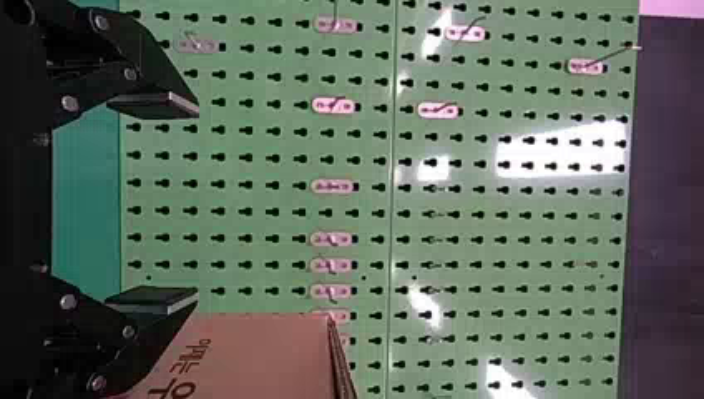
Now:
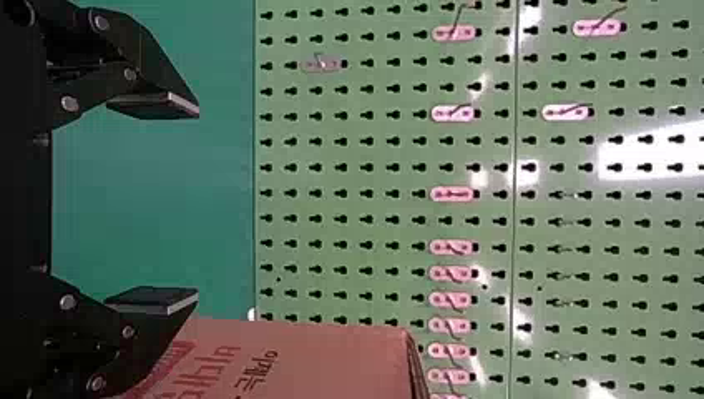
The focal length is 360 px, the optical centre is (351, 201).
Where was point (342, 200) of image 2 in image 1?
[220, 191]
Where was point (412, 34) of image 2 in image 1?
[294, 22]
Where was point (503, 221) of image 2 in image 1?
[382, 214]
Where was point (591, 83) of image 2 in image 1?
[461, 85]
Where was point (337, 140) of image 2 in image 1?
[214, 128]
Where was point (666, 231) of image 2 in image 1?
[520, 223]
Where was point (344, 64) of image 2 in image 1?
[222, 47]
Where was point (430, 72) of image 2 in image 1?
[312, 62]
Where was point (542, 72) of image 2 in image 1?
[418, 70]
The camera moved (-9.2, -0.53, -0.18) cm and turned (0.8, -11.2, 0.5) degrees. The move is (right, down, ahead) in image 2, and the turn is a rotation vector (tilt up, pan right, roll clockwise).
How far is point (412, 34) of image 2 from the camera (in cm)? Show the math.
Same point in image 1: (294, 22)
Lens distortion: small
Without the rotation = (294, 22) rotated by (-0.8, 11.2, -0.5) degrees = (363, 31)
Shift in x = 363 - 412 = -49 px
Pixels from centre = 363 - 351 = 12 px
Depth = (focal length * move right - pixels from centre * move ahead) / shift = (360 * (-9.2) - 12 * (-0.18)) / (-49) = (-3312 - (-2.16)) / (-49) = -3309.84 / (-49) = 67.5 cm
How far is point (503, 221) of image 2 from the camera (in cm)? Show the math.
Same point in image 1: (382, 214)
Lens distortion: small
Without the rotation = (382, 214) rotated by (-0.8, 11.2, -0.5) degrees = (455, 219)
Shift in x = 455 - 503 = -48 px
Pixels from centre = 455 - 351 = 104 px
Depth = (focal length * move right - pixels from centre * move ahead) / shift = (360 * (-9.2) - 104 * (-0.18)) / (-48) = (-3312 - (-18.72)) / (-48) = -3293.28 / (-48) = 68.6 cm
